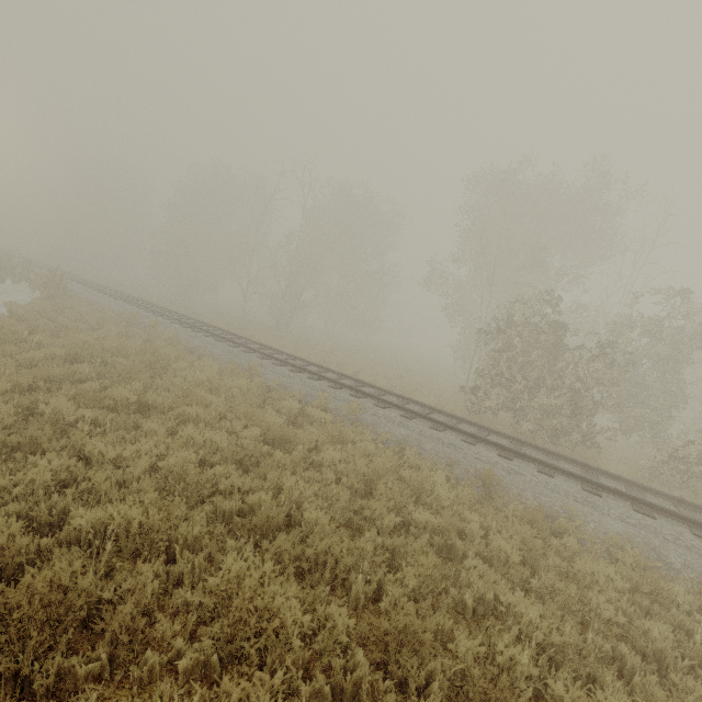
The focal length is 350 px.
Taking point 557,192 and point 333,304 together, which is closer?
point 557,192

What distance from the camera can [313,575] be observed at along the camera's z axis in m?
4.40

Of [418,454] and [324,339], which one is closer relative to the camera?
[418,454]

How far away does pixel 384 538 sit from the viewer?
196 inches

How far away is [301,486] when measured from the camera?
18.9ft

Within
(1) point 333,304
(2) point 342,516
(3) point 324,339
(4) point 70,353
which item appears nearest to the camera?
(2) point 342,516

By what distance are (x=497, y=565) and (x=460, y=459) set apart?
3.50 metres

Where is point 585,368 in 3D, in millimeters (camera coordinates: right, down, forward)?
(8183, 594, 12266)

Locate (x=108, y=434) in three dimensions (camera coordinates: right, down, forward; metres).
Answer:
(-4.15, 1.43, 5.99)

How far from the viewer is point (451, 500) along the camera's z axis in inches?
261

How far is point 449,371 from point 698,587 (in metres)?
26.4

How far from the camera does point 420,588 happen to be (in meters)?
4.61

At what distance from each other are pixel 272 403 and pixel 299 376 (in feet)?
8.23

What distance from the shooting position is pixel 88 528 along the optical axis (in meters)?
4.09

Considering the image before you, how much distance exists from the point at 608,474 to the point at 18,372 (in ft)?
49.6

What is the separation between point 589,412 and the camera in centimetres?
1215

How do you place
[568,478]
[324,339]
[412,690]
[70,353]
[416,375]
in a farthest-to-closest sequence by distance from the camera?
[324,339]
[416,375]
[70,353]
[568,478]
[412,690]

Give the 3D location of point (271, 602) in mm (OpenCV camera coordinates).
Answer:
(-777, 2460, 3430)

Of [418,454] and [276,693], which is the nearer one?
[276,693]

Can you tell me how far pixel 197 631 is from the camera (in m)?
3.29

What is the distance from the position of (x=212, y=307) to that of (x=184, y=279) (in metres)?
6.82
